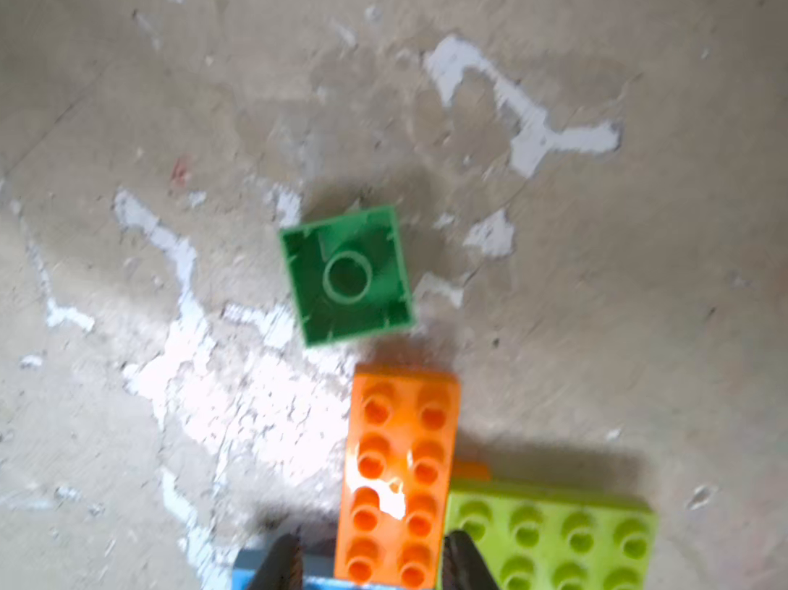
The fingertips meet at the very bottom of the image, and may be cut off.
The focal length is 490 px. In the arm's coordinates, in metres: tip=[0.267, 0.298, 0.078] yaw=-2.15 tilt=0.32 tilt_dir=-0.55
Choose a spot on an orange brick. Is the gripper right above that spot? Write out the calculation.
Orange brick: at (398, 453)
Going straight down, the gripper lands at: (373, 448)
Gap right in the picture ~ 0.007 m
Gap up in the picture ~ -0.004 m
Picture right, in the arm's axes = (cos(yaw), sin(yaw)) = (cos(-2.15), sin(-2.15)) = (-0.547, -0.837)
Picture up, in the arm's axes = (-sin(yaw), cos(yaw)) = (0.837, -0.547)
Move = gap right * picture right + gap up * picture up = 0.007 * (-0.547, -0.837) + (-0.004) * (0.837, -0.547) = (-0.007, -0.004) m
New position = tip + move = (0.267, 0.298) + (-0.007, -0.004) = (0.260, 0.294) m
Distance to move = sqrt((-0.007)**2 + (-0.004)**2) = 0.008 m
Lined up (within 0.02 m)? 0.008 < 0.02, so yes
